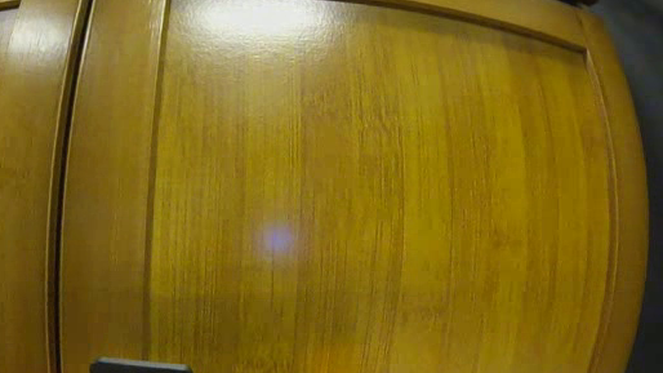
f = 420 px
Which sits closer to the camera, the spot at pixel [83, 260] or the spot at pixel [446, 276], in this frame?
That would be the spot at pixel [83, 260].
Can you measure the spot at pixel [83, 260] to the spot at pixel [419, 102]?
Looks like 15.1 cm.
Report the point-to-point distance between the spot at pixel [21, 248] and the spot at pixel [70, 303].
Somewhere around 3.3 cm.
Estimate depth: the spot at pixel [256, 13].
I'd estimate 15.9 cm.
